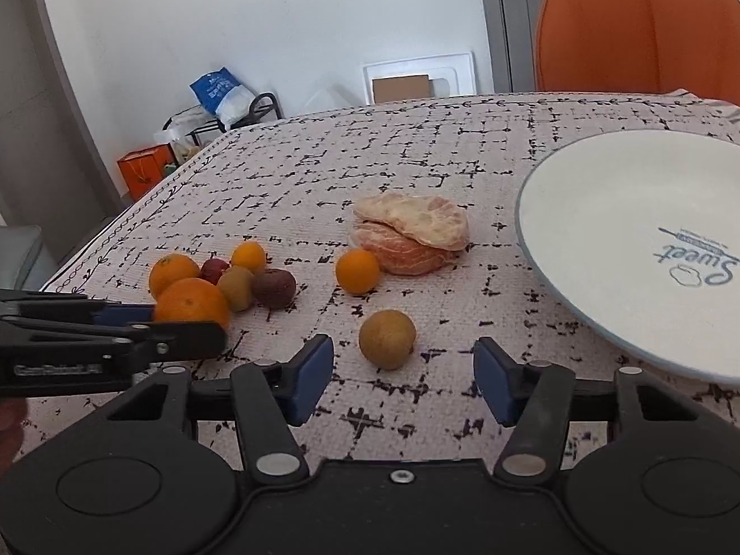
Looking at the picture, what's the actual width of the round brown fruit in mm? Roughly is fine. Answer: Around 25 mm, I'd say.
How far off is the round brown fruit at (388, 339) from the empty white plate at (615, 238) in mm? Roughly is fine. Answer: It comes to 140 mm.
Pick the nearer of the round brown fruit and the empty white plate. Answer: I'd say the round brown fruit.
